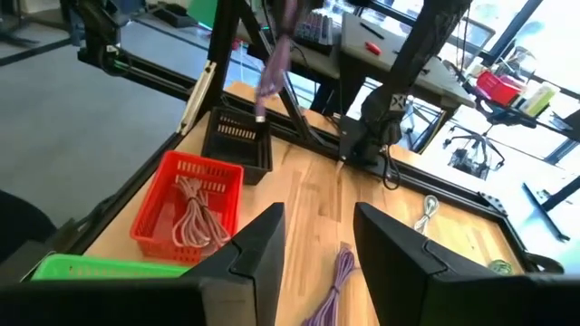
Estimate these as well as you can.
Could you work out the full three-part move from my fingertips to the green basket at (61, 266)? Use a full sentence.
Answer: My fingers reach the green basket at (61, 266) once I move 23.2 cm to the left, 13.2 cm down and 12.6 cm forward.
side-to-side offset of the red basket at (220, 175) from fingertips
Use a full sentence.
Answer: Centering the tool tip on the red basket at (220, 175) calls for a sideways translation of 12.6 cm to the left.
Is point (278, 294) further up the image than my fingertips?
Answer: No.
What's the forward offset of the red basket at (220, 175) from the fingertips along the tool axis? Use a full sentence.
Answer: Looking down the gripper's axis, the fingertips are behind the red basket at (220, 175) by 32.1 cm.
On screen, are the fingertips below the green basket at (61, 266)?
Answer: No.
